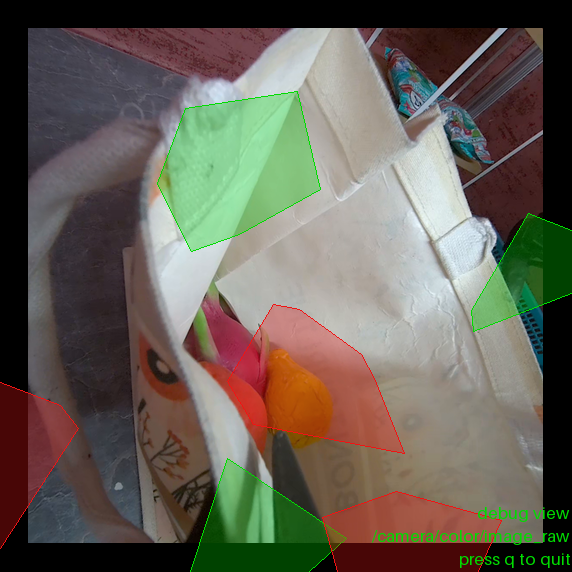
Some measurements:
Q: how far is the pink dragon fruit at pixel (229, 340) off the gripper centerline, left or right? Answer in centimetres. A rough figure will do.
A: left 2 cm
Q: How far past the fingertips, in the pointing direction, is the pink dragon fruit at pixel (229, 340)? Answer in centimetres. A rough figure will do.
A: approx. 14 cm
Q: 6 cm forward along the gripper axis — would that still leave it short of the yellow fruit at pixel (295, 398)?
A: yes
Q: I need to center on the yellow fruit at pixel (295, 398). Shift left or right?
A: right
